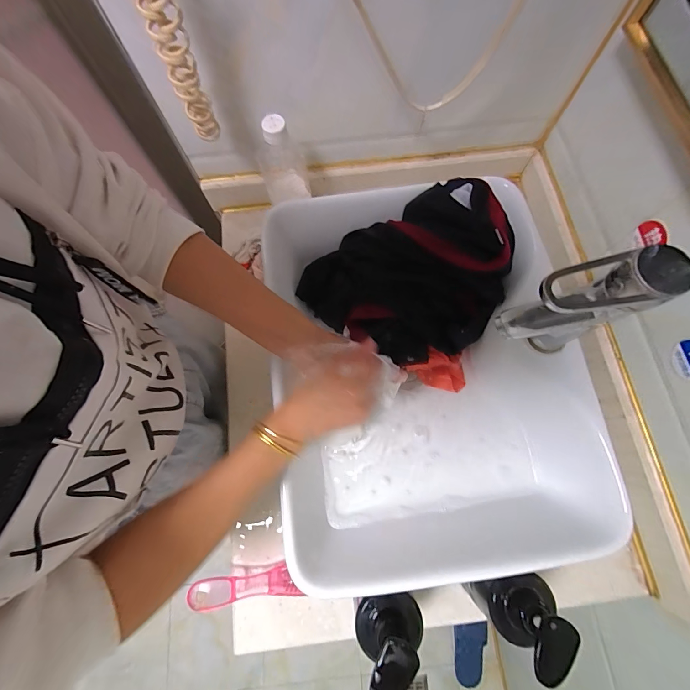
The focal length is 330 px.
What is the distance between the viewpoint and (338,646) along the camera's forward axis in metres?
1.053

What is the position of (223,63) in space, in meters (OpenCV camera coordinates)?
(-0.147, -0.340, 0.400)

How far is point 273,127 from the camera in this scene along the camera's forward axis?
1.338 ft

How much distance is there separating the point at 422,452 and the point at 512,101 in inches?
21.78

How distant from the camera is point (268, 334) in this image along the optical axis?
329mm

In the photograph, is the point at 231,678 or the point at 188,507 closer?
the point at 188,507

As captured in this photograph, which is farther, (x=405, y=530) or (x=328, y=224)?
(x=328, y=224)

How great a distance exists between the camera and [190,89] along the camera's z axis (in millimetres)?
368

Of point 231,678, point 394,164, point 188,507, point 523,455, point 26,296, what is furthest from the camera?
point 231,678

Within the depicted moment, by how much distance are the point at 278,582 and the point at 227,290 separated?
38.8cm

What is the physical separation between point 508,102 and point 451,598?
2.385 ft

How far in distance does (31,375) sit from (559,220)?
0.676 m

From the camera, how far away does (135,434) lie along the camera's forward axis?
255 mm

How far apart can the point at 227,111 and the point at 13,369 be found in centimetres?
46.0

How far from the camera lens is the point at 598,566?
0.452 m

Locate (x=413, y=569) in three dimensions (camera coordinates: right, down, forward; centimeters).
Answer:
(7.2, 23.4, 34.5)

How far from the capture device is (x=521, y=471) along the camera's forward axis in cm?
44.2

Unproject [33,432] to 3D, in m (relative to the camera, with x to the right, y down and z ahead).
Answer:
(-0.146, 0.041, 0.155)

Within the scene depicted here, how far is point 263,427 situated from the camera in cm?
30.3

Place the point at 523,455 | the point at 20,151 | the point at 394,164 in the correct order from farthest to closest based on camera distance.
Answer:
the point at 394,164 → the point at 523,455 → the point at 20,151

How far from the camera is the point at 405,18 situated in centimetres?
48.4

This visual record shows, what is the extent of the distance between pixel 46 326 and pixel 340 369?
0.660ft
